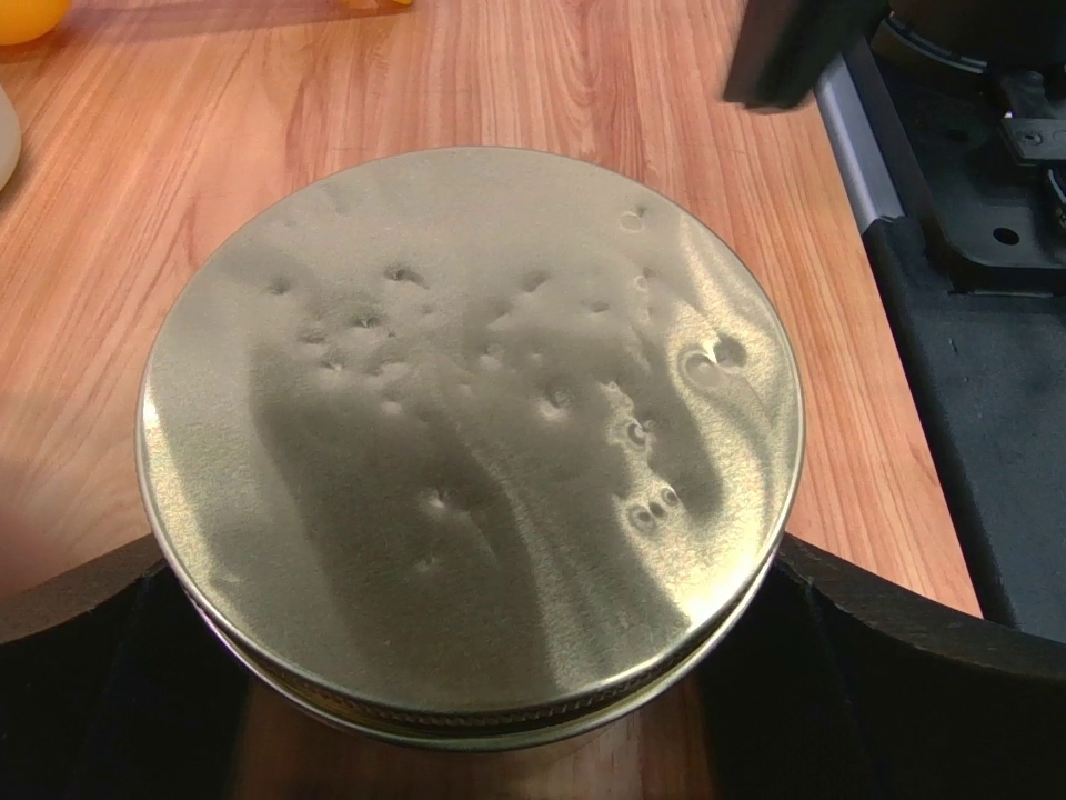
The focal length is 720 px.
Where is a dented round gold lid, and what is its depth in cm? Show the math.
Pixel: (472, 418)
Opposite edges: (139, 403), (795, 491)
Apparent span = sqrt((795 - 139)^2 + (491 - 403)^2) = 662 px
Real span ≈ 7.5 cm
Depth = focal length * real span / apparent span = 720 * 7.5 / 662 = 8.2 cm
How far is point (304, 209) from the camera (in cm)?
10.0
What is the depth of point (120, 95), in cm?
23.6
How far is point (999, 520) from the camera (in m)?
0.149
